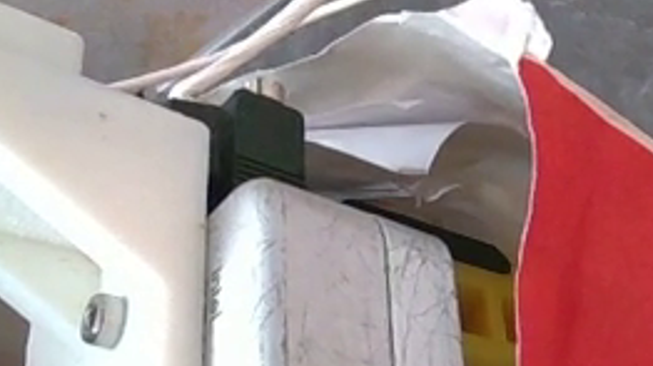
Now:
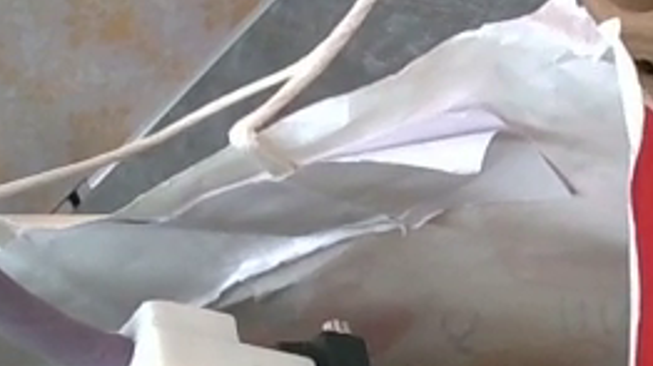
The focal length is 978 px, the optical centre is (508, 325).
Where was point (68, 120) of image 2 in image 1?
[144, 20]
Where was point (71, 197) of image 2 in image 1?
hidden
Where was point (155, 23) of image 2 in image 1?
out of view
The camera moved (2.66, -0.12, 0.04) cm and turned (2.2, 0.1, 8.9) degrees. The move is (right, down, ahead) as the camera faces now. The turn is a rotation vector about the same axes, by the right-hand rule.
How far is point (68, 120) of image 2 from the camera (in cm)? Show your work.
Match in image 1: (144, 20)
Lens distortion: small
Without the rotation = (144, 20) rotated by (-2.2, -0.1, -8.9) degrees = (106, 120)
Parallax in x = 106 - 68 = 38 px
Pixels from centre = 106 - 508 = -402 px
Depth = (focal length * move right - pixels from centre * move ahead) / parallax = (978 * 2.66 - (-402) * 0.04) / 38 = (2601.48 - (-16.08)) / 38 = 2617.56 / 38 = 68.9 cm
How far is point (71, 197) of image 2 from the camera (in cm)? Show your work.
Match in image 1: hidden, so can't triangulate
Depth: about 67.1 cm
